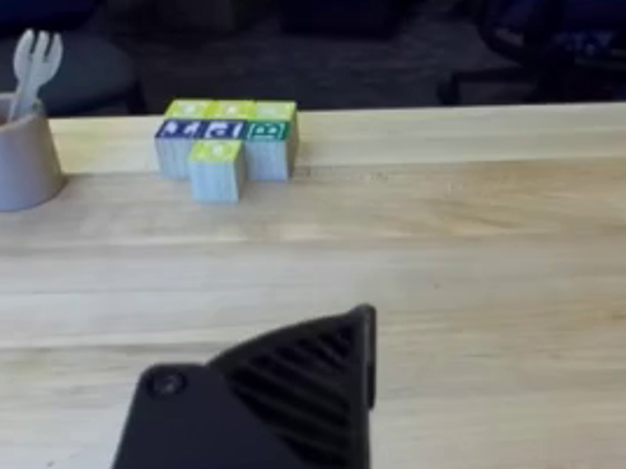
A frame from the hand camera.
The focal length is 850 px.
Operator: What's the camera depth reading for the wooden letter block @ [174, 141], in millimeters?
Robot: 544
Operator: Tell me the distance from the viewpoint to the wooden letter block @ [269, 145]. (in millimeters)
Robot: 539
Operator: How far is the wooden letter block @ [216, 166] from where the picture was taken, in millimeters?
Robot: 522
